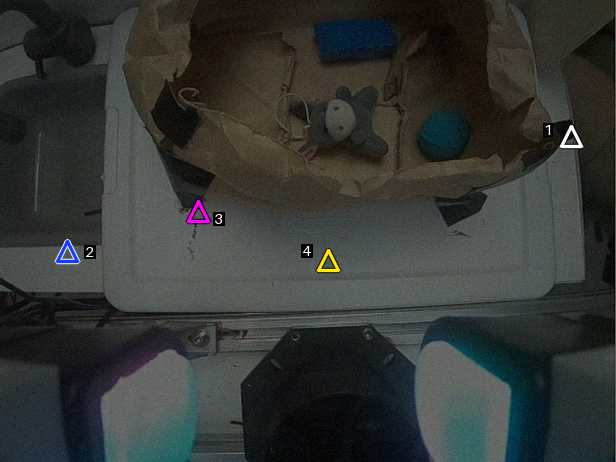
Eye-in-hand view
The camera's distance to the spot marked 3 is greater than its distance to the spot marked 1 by 5.3 inches.
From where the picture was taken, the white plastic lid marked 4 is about 11.0 inches away.
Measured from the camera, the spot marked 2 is 11.6 inches away.
